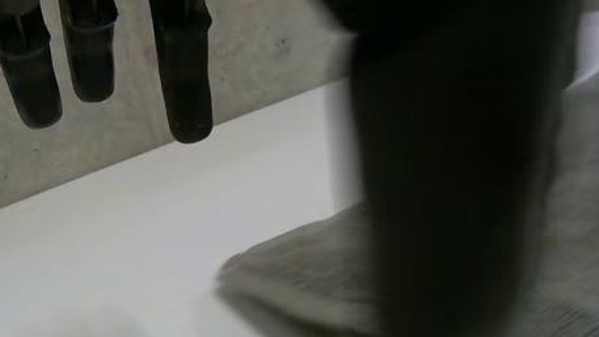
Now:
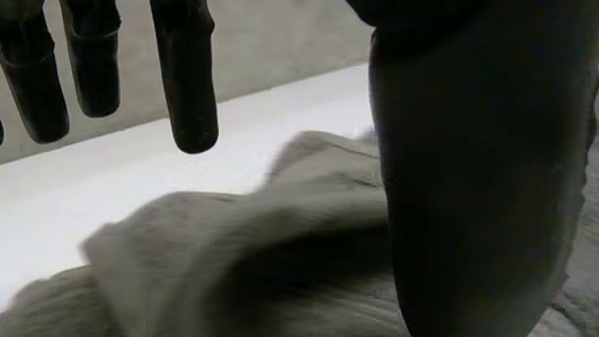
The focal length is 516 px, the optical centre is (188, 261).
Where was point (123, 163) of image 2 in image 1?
[249, 149]
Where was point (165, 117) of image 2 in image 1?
[271, 104]
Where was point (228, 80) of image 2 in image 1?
[326, 66]
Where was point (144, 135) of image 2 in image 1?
[257, 123]
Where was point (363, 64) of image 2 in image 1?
hidden
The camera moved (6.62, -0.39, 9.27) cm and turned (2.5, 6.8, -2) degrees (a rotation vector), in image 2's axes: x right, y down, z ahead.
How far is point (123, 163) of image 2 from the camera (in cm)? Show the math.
In image 1: (249, 149)
Lens distortion: small
Corrected for the turn = (249, 149) rotated by (-2.5, -6.8, 2) degrees = (191, 174)
Shift in x = 191 - 123 = 68 px
Pixels from centre = 191 - 188 = 3 px
Depth = (focal length × move right - pixels from centre × move ahead) / shift = (516 × 6.62 - 3 × 9.27) / 68 = (3415.92 - 27.81) / 68 = 3388.11 / 68 = 49.8 cm
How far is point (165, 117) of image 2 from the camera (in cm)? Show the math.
In image 1: (271, 104)
Lens distortion: small
Corrected for the turn = (271, 104) rotated by (-2.5, -6.8, 2) degrees = (213, 132)
Shift in x = 213 - 165 = 48 px
Pixels from centre = 213 - 188 = 25 px
Depth = (focal length × move right - pixels from centre × move ahead) / shift = (516 × 6.62 - 25 × 9.27) / 48 = (3415.92 - 231.75) / 48 = 3184.17 / 48 = 66.3 cm
